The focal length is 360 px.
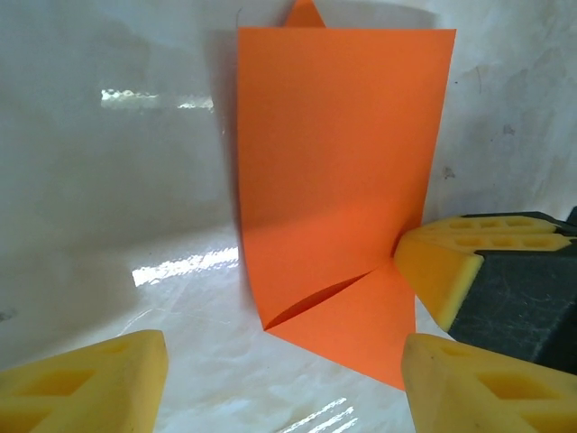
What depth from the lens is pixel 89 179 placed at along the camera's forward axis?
88 mm

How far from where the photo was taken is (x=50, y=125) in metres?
0.08

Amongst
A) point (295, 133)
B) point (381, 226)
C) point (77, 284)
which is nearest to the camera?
point (77, 284)

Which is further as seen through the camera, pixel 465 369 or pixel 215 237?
pixel 215 237

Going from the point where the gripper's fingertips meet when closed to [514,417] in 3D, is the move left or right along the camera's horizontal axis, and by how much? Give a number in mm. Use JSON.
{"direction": "right", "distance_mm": 35}

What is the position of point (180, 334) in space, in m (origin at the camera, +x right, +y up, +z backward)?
(-0.034, -0.038, -0.117)

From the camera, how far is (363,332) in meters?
0.17

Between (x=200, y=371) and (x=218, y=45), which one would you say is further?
(x=200, y=371)

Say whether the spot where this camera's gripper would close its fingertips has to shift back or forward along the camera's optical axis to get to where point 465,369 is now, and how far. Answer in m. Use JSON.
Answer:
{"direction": "back", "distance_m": 0.024}

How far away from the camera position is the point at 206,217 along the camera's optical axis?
4.31 inches

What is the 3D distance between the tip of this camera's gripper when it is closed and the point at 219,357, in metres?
0.05

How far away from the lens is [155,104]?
0.299 feet

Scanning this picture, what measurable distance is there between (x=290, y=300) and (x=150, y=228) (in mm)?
63

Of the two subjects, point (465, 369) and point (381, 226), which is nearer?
point (465, 369)

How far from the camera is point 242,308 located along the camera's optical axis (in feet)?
0.42

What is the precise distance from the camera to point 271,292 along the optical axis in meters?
0.13

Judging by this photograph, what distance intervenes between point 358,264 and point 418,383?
0.238ft

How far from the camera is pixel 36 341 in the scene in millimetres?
93

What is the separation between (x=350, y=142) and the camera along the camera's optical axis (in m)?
0.13

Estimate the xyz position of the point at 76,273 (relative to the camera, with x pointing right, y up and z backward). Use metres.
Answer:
(-0.055, -0.014, -0.094)

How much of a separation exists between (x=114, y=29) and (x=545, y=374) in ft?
0.38

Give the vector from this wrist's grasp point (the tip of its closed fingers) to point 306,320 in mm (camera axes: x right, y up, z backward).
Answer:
(9, -8, -54)

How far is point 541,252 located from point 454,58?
8.7cm

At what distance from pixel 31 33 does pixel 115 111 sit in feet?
0.07

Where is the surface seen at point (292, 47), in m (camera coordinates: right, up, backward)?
(0.003, 0.051, -0.105)

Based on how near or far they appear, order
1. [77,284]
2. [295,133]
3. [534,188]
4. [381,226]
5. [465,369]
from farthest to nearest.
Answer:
[534,188], [381,226], [295,133], [77,284], [465,369]
